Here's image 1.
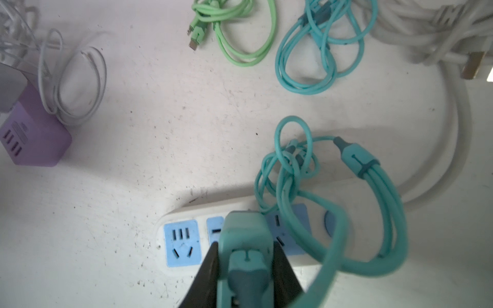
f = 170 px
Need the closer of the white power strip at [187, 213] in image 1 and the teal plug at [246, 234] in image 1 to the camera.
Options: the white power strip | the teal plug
the teal plug
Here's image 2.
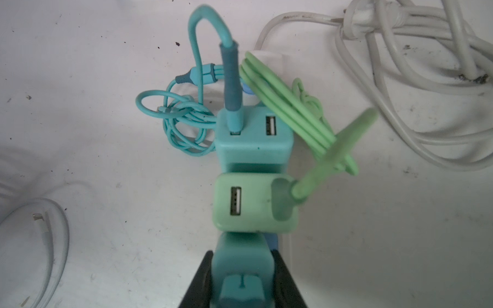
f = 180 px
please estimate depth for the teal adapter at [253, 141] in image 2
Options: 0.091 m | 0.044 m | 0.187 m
0.091 m
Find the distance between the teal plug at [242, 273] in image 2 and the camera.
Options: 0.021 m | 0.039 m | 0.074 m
0.074 m
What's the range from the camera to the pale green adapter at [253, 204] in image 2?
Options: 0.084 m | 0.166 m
0.084 m
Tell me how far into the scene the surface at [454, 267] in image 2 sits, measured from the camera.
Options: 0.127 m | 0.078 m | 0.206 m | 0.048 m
0.127 m
